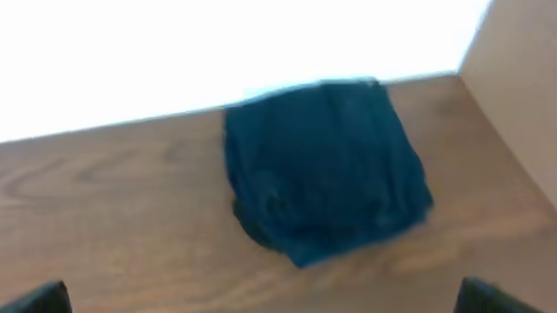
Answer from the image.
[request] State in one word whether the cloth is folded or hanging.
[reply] Folded
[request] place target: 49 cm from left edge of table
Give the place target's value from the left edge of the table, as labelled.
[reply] 49 cm
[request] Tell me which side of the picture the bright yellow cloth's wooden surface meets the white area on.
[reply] The cloth is dark blue, not bright yellow, and the wooden surface meets the white area toward the top.
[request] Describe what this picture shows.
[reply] A dark blue piece of fabric lies on a brown wood-grain surface next to a white area, with dark gripper tips visible at the bottom corners.
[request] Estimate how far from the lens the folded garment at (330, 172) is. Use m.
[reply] 0.545 m
